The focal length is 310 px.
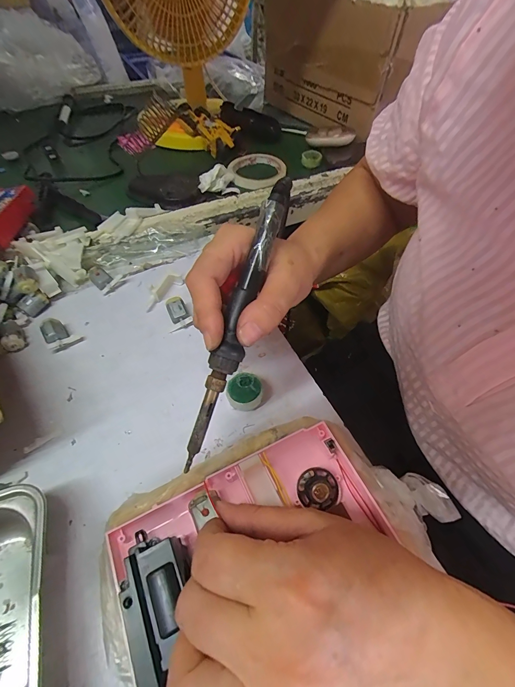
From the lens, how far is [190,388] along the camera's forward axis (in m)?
0.29

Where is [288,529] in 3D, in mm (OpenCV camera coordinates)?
(16, 98, 163)

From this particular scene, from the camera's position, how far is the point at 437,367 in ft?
0.70

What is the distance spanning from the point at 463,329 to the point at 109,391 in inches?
11.39

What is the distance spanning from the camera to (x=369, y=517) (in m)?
0.21

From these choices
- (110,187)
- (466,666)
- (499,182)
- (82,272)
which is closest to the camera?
(466,666)

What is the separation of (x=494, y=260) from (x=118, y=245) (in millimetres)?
378

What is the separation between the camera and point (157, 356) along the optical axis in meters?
0.32

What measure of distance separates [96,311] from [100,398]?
0.363ft

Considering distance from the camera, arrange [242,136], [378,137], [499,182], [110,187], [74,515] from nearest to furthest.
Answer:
[499,182], [74,515], [378,137], [110,187], [242,136]

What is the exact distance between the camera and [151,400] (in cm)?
28.7

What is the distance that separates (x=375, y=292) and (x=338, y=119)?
1.081 feet

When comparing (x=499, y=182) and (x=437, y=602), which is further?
(x=499, y=182)

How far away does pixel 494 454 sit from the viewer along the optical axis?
7.46 inches

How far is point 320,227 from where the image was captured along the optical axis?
0.28 metres

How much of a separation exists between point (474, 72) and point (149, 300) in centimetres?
31.7

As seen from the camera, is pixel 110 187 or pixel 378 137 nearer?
pixel 378 137

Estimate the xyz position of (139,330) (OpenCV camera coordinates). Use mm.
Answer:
(-126, -14, 334)

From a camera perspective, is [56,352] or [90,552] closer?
[90,552]

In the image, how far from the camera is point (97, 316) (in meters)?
0.34

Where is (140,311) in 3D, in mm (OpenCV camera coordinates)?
(-130, -36, 347)

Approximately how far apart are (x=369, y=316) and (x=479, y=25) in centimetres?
42.6

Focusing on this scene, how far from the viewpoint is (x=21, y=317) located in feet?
1.08
